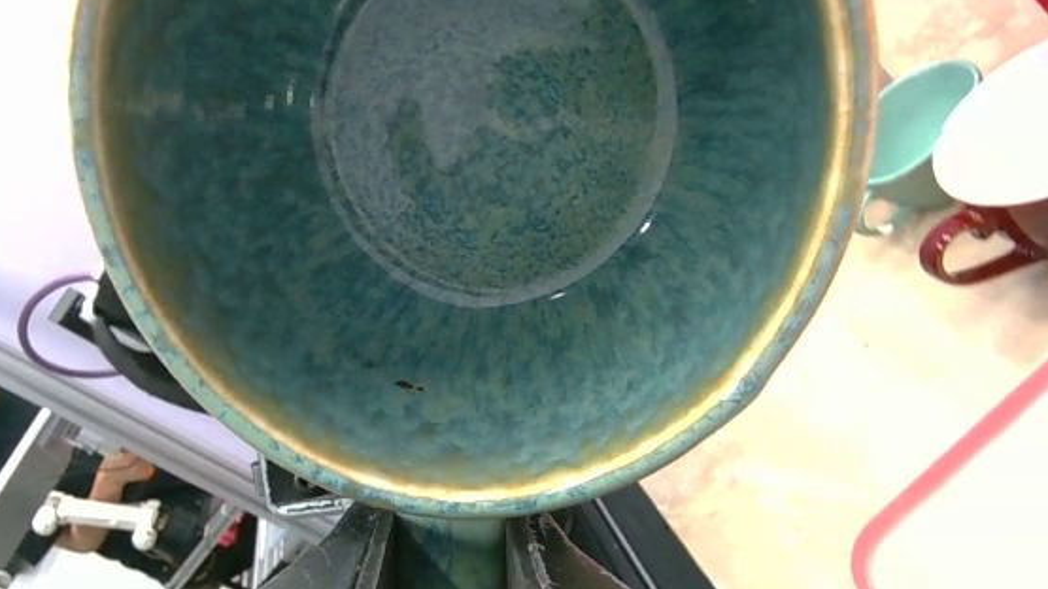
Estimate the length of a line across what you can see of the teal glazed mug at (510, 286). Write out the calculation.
Physical size ≈ 9.4 cm
Edges: (118, 286), (826, 286)
Size in the image = 826 - 118 = 708 px
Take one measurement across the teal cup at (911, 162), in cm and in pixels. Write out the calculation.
Physical size ≈ 10.7 cm
Edges: (896, 229), (936, 62)
Size in the image = √((936 - 896)² + (229 - 62)²) = 172 px
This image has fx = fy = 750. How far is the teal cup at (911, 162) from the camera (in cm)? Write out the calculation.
Depth = focal length · physical size / size in the image = 750 · 10.7 / 172 = 46.7 cm
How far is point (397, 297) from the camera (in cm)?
13.5
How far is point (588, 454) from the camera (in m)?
0.110
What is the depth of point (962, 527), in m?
0.378
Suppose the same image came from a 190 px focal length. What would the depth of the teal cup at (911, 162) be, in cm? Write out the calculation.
Depth = focal length · physical size / size in the image = 190 · 10.7 / 172 = 11.8 cm
